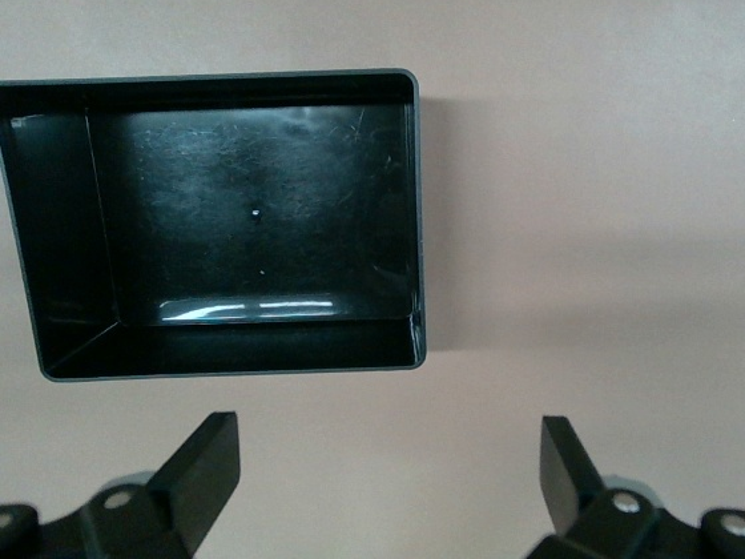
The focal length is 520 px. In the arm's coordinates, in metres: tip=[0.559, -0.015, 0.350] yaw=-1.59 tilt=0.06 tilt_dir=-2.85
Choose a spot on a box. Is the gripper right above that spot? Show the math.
Box: at (217, 225)
Where the gripper would land: (408, 241)
Offset right in the image ≈ -0.188 m
Offset up in the image ≈ 0.019 m
Image right, in the arm's axes = (cos(yaw), sin(yaw)) = (cos(-1.59), sin(-1.59)) = (-0.019, -1.000)
Image up, in the arm's axes = (-sin(yaw), cos(yaw)) = (1.000, -0.019)
Move = offset right × image right + offset up × image up = -0.188 × (-0.019, -1.000) + 0.019 × (1.000, -0.019) = (0.023, 0.188) m
Goal = tip + move = (0.559, -0.015) + (0.023, 0.188) = (0.582, 0.173) m
Distance to move = √(0.023² + 0.188²) = 0.189 m
Lined up (within 0.02 m)? 0.189 ≥ 0.02, so no
